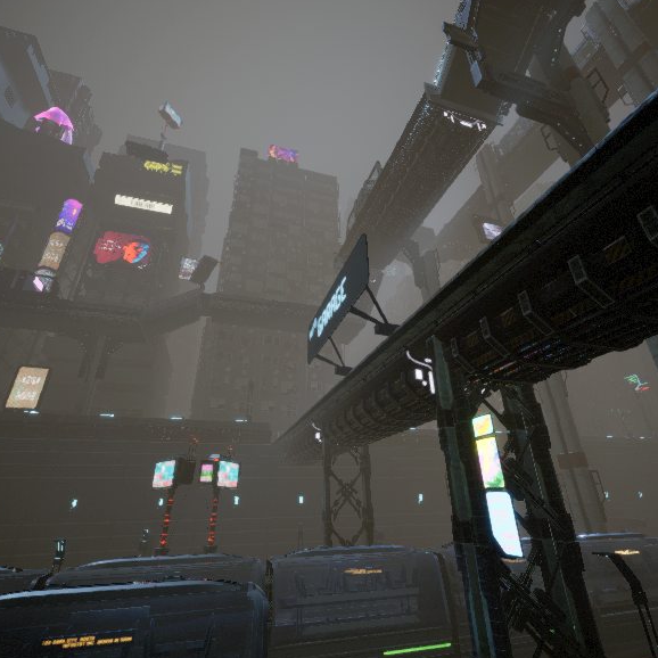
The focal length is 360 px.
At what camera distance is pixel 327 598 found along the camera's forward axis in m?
15.9

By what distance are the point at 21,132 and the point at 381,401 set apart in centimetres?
6759

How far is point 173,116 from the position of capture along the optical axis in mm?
62971

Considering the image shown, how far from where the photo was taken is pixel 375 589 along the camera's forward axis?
54.9 feet

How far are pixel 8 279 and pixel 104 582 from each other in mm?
27714

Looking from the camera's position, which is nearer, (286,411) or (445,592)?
(445,592)

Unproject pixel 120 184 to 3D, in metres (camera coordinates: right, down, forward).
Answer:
(-31.14, -21.58, 53.97)

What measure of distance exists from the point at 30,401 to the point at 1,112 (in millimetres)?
59532

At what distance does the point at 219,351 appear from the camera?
4682 cm

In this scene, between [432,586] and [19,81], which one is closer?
[432,586]

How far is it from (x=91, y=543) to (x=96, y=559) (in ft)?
3.84

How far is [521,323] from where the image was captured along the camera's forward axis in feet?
27.8

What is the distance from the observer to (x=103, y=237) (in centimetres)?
4785

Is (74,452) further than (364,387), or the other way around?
(74,452)

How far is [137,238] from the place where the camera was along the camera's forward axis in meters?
48.9

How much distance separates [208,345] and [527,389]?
1814 inches

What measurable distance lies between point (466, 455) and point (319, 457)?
63.9 ft

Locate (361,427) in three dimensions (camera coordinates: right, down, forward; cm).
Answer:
(159, 477, 1793)

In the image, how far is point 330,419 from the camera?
21.3 metres

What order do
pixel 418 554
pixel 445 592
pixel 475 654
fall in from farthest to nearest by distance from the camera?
pixel 418 554
pixel 445 592
pixel 475 654

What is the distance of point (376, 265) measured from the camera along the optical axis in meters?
38.2

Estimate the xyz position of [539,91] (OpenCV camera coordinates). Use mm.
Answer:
(11051, -12510, 18644)

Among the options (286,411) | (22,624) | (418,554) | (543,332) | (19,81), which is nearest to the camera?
(543,332)
